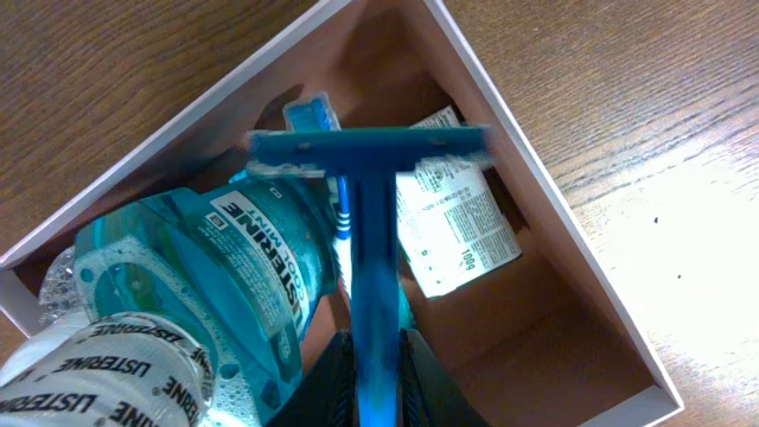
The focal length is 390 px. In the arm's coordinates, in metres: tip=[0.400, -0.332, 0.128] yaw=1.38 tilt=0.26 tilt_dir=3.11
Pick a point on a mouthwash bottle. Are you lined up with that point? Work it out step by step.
Mouthwash bottle: at (211, 260)
Where the gripper would land: (376, 350)
Error right in the image: about -0.043 m
Error up in the image: about 0.019 m
Image right, in the arm's axes = (cos(yaw), sin(yaw)) = (cos(1.38), sin(1.38)) = (0.190, 0.982)
Image up, in the arm's axes = (-sin(yaw), cos(yaw)) = (-0.982, 0.190)
Move = error right * image right + error up * image up = -0.043 * (0.190, 0.982) + 0.019 * (-0.982, 0.190) = (-0.027, -0.039) m
New position = tip + move = (0.400, -0.332) + (-0.027, -0.039) = (0.373, -0.371) m
Distance to move = sqrt((-0.027)^2 + (-0.039)^2) = 0.047 m
Lined up (within 0.02 m)? 0.047 >= 0.02, so no
